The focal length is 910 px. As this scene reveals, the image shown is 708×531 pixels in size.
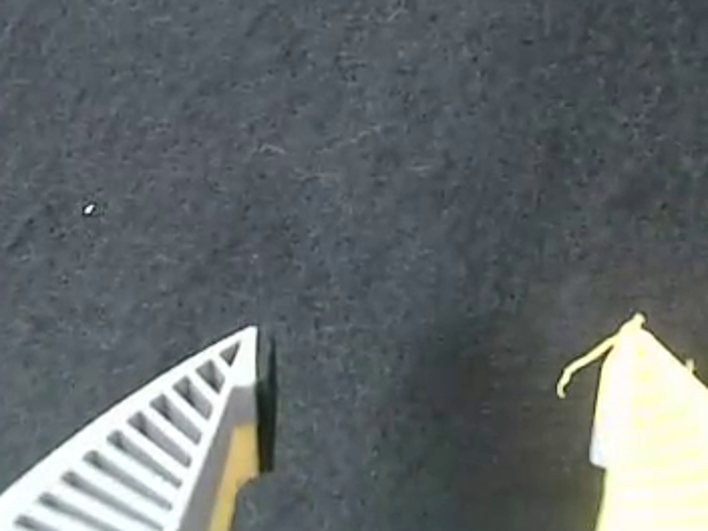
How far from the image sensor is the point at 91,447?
0.331 feet

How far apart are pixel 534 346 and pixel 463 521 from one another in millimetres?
31

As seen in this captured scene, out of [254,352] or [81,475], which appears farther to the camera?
[254,352]

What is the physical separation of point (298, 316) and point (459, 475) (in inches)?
1.55

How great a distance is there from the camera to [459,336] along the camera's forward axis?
0.16 metres

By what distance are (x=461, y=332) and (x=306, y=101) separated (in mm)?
55

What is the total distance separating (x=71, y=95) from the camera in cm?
19.0

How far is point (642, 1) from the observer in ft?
0.55

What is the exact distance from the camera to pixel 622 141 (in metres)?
0.16

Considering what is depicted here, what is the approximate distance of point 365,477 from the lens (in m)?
0.16

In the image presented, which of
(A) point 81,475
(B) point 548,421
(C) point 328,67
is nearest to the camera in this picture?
(A) point 81,475

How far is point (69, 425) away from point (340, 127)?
0.08 meters

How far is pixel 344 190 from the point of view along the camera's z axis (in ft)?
0.56

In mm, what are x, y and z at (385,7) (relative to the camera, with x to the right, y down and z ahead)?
(6, -51, 178)

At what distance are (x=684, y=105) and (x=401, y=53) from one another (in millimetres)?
52

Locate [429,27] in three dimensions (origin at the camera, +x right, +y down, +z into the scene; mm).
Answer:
(15, -46, 175)

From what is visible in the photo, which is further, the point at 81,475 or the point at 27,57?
the point at 27,57

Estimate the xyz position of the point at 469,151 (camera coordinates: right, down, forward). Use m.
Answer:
(0.021, -0.021, 0.168)

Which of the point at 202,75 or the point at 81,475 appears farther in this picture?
the point at 202,75

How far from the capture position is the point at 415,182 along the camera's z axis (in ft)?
0.56

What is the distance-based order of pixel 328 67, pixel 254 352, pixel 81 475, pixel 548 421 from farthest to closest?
1. pixel 328 67
2. pixel 548 421
3. pixel 254 352
4. pixel 81 475

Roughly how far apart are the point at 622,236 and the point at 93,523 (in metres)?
0.10

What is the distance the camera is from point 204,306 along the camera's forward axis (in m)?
0.17
